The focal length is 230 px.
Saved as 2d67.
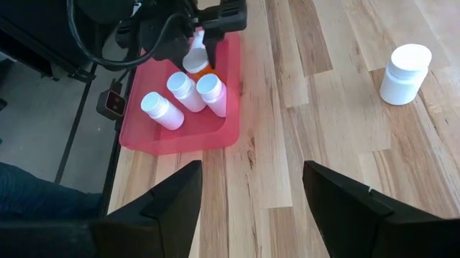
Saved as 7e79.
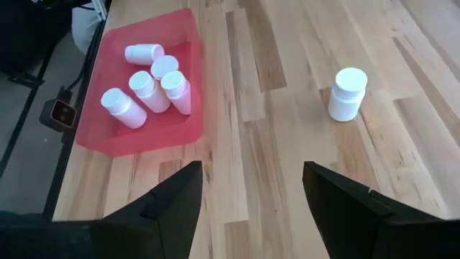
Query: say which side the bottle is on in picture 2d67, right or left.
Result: right
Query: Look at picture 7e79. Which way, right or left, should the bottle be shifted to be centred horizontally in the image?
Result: right
